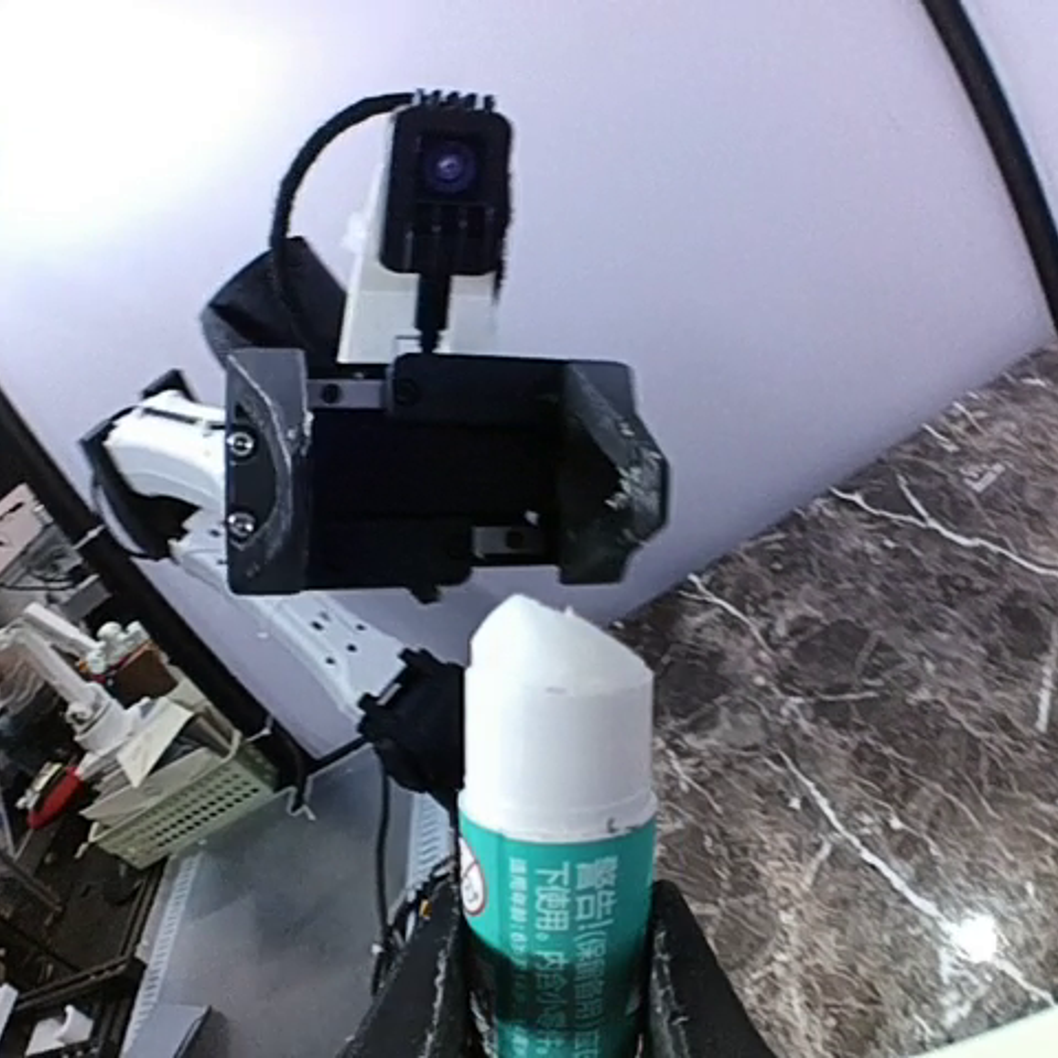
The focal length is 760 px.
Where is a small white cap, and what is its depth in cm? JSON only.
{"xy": [556, 693], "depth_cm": 7.5}
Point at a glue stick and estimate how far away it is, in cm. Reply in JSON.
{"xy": [560, 799], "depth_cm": 7.3}
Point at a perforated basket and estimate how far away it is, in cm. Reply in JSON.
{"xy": [208, 792], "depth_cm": 77.2}
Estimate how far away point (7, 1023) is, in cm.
61.9
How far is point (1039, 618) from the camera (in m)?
0.426
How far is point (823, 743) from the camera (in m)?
0.460
